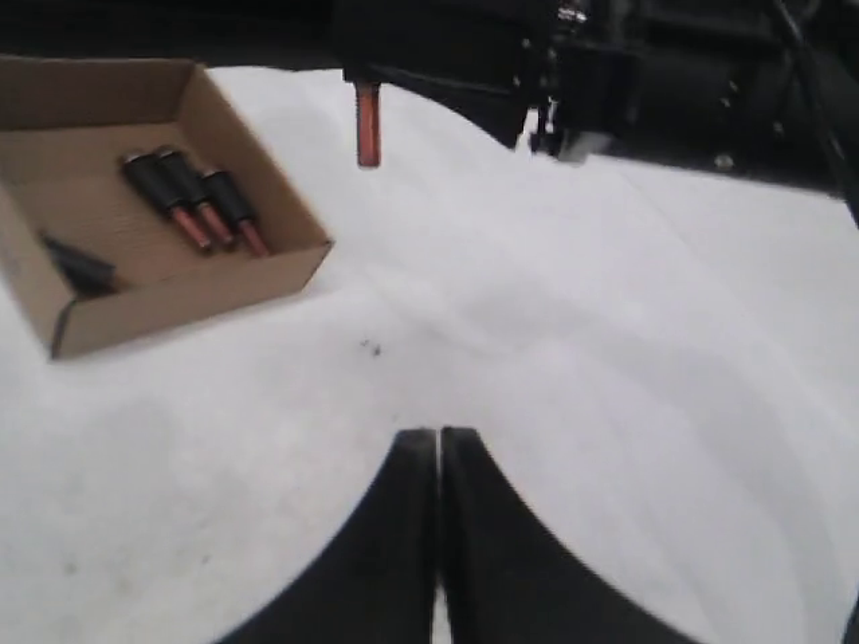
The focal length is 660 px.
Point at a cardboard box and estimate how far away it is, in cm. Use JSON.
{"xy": [73, 114], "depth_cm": 38.8}
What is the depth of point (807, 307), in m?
0.77
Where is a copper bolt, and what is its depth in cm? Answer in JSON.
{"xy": [189, 227], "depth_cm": 38.2}
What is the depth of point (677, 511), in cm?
45.6
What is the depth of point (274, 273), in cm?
36.7
